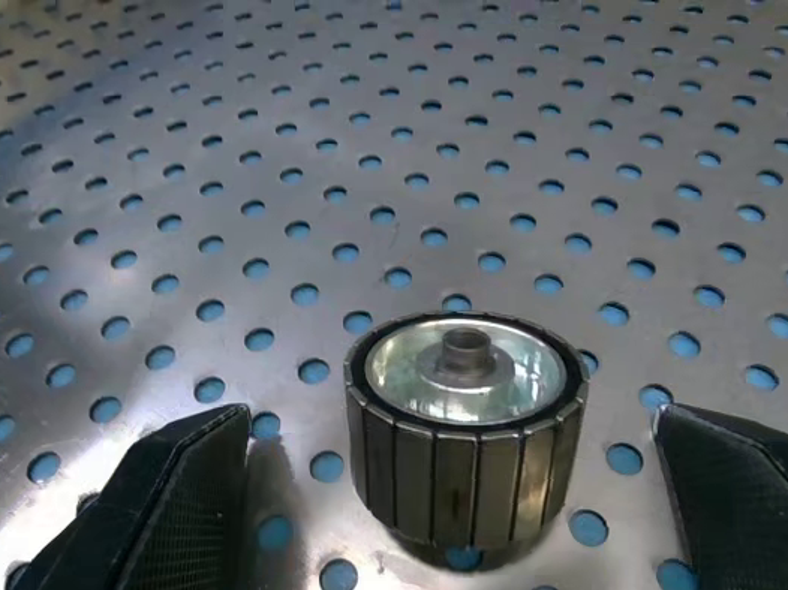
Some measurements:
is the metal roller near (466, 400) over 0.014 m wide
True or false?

True.

